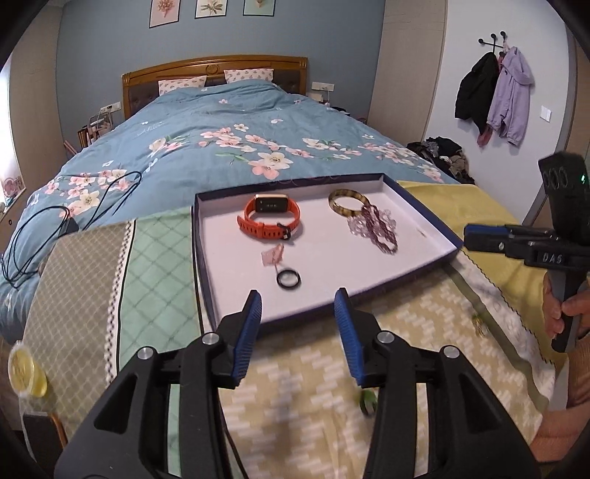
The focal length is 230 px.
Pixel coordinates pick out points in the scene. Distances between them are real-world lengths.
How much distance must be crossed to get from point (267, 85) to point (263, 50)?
1.737 ft

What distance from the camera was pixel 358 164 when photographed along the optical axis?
657 mm

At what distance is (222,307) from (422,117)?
7.305ft

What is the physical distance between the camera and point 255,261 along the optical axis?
0.224 meters

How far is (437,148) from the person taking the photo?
138.0 cm

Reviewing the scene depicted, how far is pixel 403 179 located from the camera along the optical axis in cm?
62.1

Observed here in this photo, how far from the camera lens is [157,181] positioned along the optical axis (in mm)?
424

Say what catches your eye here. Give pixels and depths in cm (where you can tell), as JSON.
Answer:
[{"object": "black ring", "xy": [288, 278]}, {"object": "yellow-lidded cup", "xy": [26, 372]}, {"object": "orange watch", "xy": [271, 217]}, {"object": "blue floral quilt", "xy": [229, 147], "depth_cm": 56.3}, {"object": "green ring", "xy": [366, 401]}, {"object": "amber bangle", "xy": [349, 200]}]

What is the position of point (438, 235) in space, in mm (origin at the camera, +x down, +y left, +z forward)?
(-2, -196, 272)

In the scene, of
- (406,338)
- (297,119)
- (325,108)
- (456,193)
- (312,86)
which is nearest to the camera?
(406,338)

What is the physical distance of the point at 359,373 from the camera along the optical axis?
0.065 meters

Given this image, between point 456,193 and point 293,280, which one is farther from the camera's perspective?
point 456,193

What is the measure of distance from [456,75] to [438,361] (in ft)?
6.981

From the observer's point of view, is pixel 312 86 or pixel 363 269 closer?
pixel 363 269

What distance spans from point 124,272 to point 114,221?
9.96 inches

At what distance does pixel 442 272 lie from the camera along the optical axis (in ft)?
0.775

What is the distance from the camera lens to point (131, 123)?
97.4cm

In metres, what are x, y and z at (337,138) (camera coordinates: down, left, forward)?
(-0.423, -0.172, 0.900)
